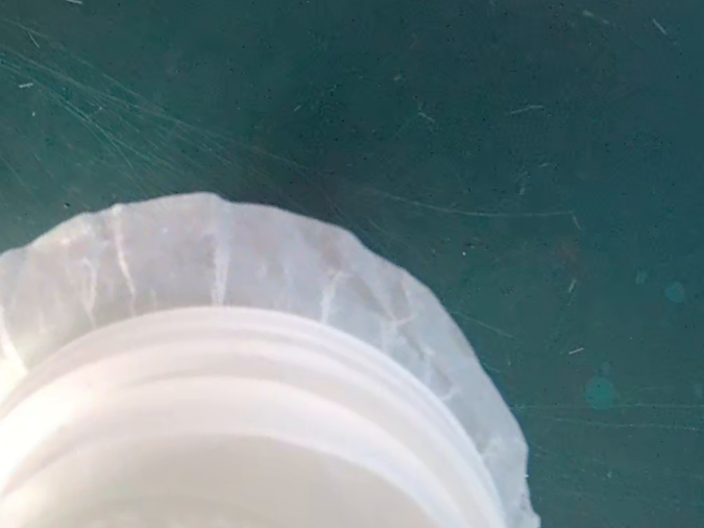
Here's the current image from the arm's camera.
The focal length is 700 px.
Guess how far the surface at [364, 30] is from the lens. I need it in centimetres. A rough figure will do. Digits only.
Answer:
27
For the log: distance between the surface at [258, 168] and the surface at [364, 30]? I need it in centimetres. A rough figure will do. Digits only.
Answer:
6
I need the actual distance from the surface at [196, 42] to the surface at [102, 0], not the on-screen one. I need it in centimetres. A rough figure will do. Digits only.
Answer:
4
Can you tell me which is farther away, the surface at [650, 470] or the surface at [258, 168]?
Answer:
surface at [650, 470]
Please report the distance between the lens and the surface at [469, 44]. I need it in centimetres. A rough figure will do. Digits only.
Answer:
28
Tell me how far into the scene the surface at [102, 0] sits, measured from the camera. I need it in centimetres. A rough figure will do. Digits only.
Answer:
26
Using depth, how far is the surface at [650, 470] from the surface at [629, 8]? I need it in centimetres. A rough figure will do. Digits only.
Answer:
17
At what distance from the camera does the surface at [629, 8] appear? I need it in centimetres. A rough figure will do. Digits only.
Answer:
29
